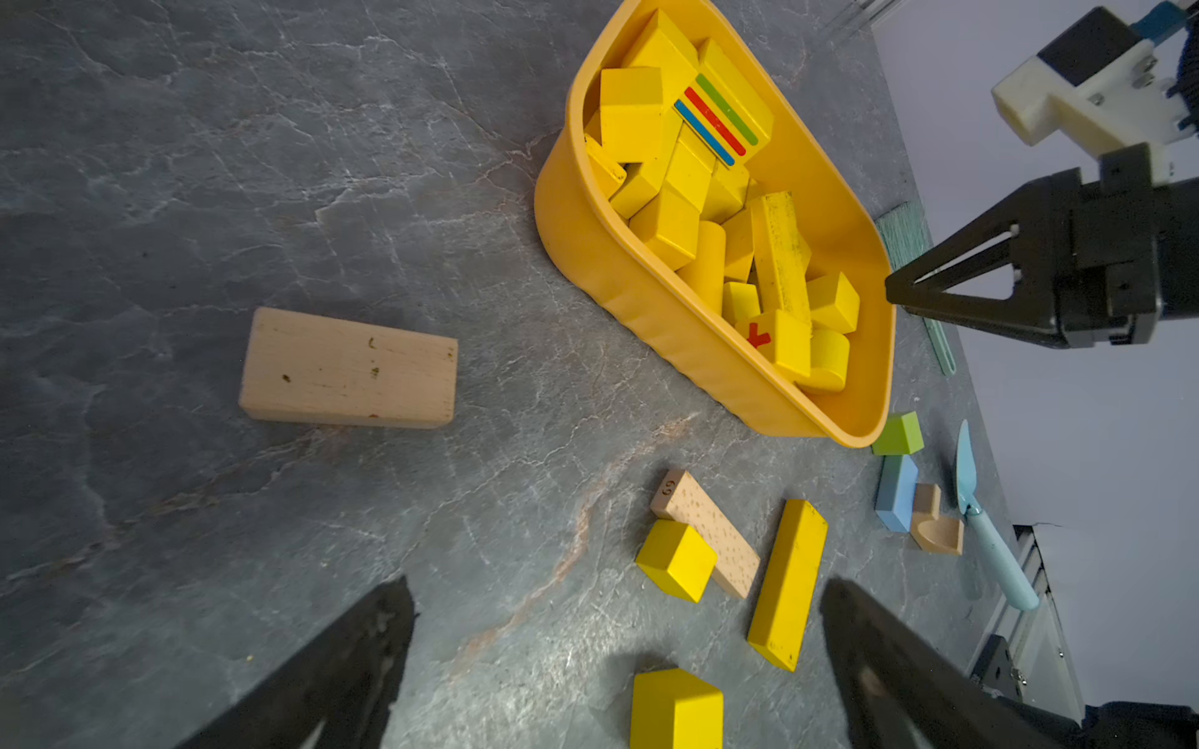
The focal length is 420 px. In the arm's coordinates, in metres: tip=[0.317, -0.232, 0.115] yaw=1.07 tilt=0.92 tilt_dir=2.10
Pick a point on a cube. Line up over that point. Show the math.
Cube: pixel (679, 567)
Going straight down, the gripper lands at: (470, 557)
Offset right in the image ≈ 0.092 m
Offset up in the image ≈ -0.007 m
Image right, in the arm's axes = (cos(yaw), sin(yaw)) = (cos(1.07), sin(1.07)) = (0.480, 0.877)
Image up, in the arm's axes = (-sin(yaw), cos(yaw)) = (-0.877, 0.480)
Move = offset right × image right + offset up × image up = 0.092 × (0.480, 0.877) + (-0.007) × (-0.877, 0.480) = (0.050, 0.077) m
Target = tip + move = (0.317, -0.232) + (0.050, 0.077) = (0.367, -0.155) m
Length of the move = √(0.050² + 0.077²) = 0.092 m
Lined up to begin with (within 0.02 m)? 0.092 ≥ 0.02, so no
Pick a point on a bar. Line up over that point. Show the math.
Bar: pixel (787, 584)
Going straight down, the gripper lands at: (470, 557)
Offset right in the image ≈ 0.189 m
Offset up in the image ≈ -0.024 m
Image right, in the arm's axes = (cos(yaw), sin(yaw)) = (cos(1.07), sin(1.07)) = (0.480, 0.877)
Image up, in the arm's axes = (-sin(yaw), cos(yaw)) = (-0.877, 0.480)
Move = offset right × image right + offset up × image up = 0.189 × (0.480, 0.877) + (-0.024) × (-0.877, 0.480) = (0.112, 0.154) m
Target = tip + move = (0.317, -0.232) + (0.112, 0.154) = (0.429, -0.078) m
Length of the move = √(0.112² + 0.154²) = 0.190 m
Lined up to begin with (within 0.02 m)? 0.190 ≥ 0.02, so no
